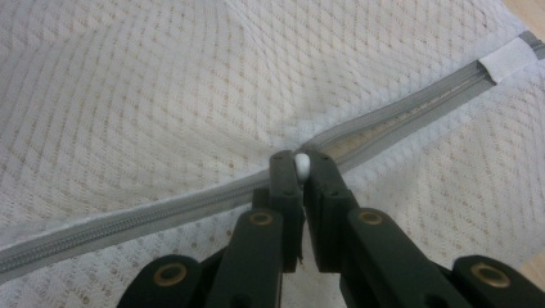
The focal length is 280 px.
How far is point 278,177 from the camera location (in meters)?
0.083

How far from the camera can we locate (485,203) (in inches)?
5.31

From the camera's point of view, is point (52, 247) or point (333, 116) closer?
point (52, 247)

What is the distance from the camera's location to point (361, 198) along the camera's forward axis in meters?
0.122

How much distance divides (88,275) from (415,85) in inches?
6.61

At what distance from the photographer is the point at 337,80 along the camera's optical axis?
0.146 metres

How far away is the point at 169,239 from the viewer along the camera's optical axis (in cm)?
9.9

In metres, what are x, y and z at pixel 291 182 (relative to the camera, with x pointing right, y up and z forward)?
(0.005, -0.008, 0.080)

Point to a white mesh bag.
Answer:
[161,90]

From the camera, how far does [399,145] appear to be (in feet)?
0.456

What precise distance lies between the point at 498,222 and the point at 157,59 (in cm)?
18.7

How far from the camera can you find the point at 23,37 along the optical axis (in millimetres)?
143

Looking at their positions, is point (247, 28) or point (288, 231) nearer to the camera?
point (288, 231)

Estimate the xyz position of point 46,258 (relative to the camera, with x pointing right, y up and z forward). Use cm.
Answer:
(-7.7, -3.6, 9.5)

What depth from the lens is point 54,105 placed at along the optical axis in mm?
135

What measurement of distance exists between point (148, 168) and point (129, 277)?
2.01 inches

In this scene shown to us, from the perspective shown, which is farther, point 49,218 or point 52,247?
point 49,218

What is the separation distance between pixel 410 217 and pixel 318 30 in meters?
0.108
